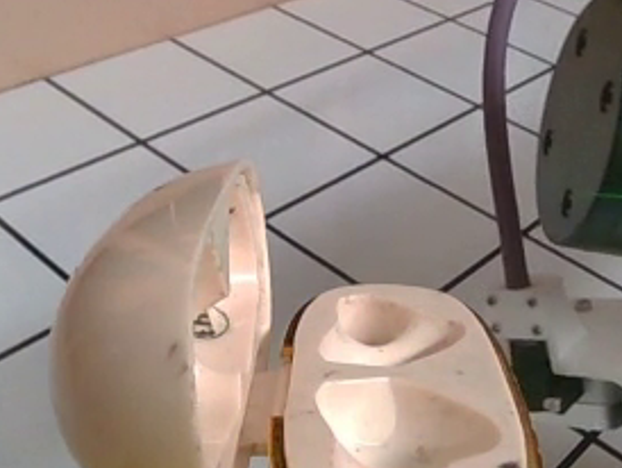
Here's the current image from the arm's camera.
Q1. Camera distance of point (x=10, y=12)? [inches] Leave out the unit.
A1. 21.3

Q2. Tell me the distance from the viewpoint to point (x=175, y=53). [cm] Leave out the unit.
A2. 62.2

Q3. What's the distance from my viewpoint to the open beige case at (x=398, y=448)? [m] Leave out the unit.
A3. 0.079

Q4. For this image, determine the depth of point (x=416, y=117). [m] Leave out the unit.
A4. 0.578

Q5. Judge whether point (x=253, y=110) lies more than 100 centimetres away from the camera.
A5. Nope.

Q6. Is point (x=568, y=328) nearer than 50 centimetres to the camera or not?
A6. Yep.

